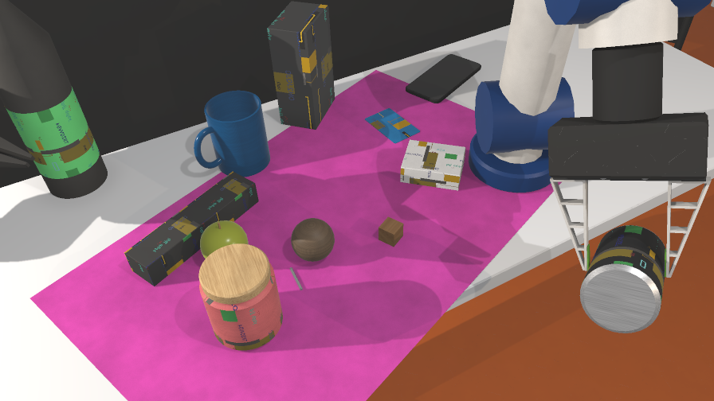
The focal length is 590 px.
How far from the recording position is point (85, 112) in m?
1.114

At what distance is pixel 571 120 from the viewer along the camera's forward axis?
0.564 meters

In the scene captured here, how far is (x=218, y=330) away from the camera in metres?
0.667

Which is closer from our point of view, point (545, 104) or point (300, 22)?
point (545, 104)

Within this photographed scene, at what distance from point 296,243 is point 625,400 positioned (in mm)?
1246

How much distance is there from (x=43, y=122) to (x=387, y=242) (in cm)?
49.0

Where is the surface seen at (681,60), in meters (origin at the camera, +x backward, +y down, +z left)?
(-1.115, -0.263, -0.611)

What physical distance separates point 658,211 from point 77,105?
193.4 centimetres

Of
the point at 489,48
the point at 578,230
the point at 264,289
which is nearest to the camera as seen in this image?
the point at 264,289

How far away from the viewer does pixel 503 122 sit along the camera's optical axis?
0.798m

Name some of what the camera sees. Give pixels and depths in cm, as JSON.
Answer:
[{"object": "jar", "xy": [241, 296], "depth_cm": 62.0}, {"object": "box", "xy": [190, 228], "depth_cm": 78.2}, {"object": "ball", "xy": [312, 239], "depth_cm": 74.5}, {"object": "card", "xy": [392, 125], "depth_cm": 99.5}]

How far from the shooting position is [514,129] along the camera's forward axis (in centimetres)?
80.3

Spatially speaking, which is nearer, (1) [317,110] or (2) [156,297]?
(2) [156,297]

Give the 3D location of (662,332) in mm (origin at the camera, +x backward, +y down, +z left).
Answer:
(-1732, 388, -893)

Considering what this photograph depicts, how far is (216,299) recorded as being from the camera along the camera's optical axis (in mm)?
626

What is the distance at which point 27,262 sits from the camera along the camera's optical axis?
80.0cm

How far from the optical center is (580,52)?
3.773 ft

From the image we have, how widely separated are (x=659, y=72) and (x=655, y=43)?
0.025 metres
